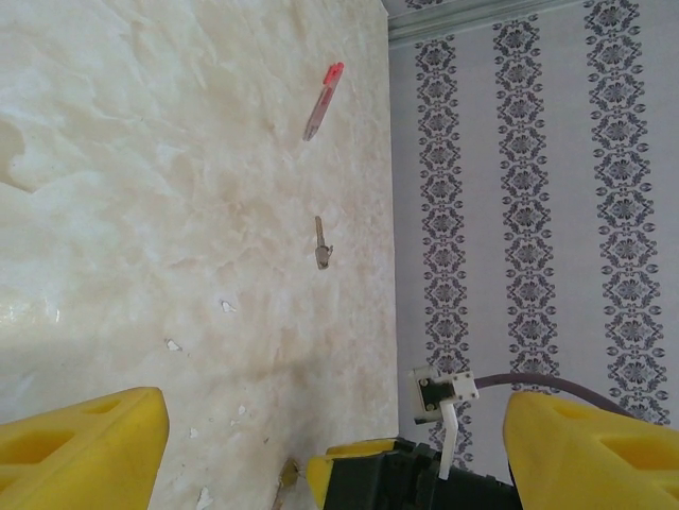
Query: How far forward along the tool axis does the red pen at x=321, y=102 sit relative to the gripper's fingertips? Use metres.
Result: 0.386 m or so.
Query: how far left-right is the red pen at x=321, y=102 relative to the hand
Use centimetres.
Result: 1.5 cm to the left to line up with the red pen at x=321, y=102.
